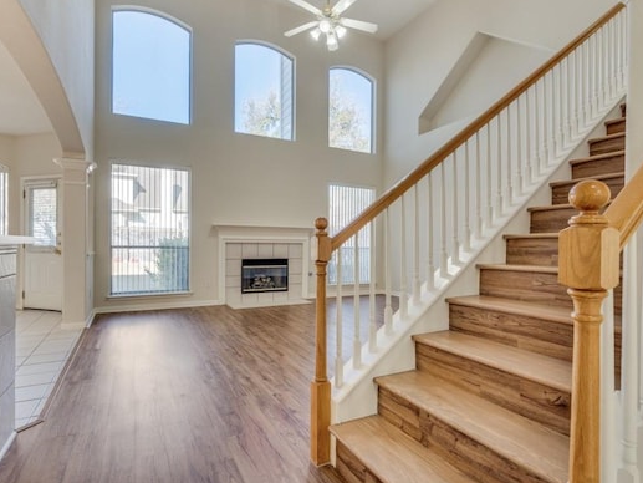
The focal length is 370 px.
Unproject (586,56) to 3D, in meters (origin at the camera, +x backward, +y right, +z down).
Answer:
(-3.13, 2.30, -1.60)

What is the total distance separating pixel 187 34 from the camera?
593 centimetres

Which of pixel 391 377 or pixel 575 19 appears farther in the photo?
pixel 575 19

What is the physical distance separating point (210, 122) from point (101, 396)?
459 centimetres

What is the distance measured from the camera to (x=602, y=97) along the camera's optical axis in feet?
10.2

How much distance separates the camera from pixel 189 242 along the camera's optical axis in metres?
5.86

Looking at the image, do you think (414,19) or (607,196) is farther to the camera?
(414,19)

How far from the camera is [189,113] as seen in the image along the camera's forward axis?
19.4 ft

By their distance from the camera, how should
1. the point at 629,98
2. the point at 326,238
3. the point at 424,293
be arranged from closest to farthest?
the point at 629,98
the point at 326,238
the point at 424,293

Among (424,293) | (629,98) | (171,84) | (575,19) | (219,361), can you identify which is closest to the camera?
(629,98)

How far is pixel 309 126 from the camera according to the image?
268 inches

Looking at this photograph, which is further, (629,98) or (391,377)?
(391,377)

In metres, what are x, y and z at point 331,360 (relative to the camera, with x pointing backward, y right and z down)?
(-3.08, 0.09, 1.00)

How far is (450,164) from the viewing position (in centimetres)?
577

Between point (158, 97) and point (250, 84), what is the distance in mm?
1555

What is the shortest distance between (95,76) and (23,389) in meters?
4.31

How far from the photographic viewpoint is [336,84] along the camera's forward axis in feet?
23.6

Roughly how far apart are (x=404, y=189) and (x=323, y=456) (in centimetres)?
141

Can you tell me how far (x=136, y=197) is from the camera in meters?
5.58

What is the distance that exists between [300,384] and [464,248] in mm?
1547

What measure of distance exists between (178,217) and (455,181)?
476 centimetres

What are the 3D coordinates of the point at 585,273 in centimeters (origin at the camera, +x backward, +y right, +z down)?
(-71, 52, 6)

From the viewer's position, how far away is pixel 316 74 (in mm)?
6865
